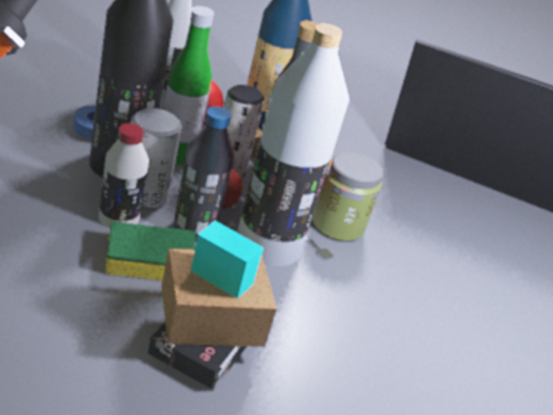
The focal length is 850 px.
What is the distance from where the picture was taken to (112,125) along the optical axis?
111.9 cm

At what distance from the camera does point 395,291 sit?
1.12m

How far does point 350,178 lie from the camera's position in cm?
111.9

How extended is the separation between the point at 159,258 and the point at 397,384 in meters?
0.31

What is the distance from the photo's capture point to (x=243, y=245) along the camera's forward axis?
89.5 cm

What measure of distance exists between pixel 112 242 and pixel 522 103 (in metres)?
0.62

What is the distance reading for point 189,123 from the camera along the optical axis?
47.23 inches

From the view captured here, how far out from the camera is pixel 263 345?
0.94 m

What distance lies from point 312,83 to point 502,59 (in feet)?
3.19

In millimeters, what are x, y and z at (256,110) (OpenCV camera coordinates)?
(-28, -133, 1173)

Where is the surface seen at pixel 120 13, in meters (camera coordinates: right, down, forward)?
(-0.194, -0.242, 1.040)

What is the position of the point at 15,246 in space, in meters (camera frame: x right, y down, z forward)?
(-0.320, 0.049, 1.013)

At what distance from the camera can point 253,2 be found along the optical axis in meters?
1.81

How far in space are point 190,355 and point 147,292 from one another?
13.2cm

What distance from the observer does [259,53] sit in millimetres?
1304

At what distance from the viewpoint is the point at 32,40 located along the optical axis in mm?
1455

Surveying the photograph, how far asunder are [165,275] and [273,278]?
175 millimetres
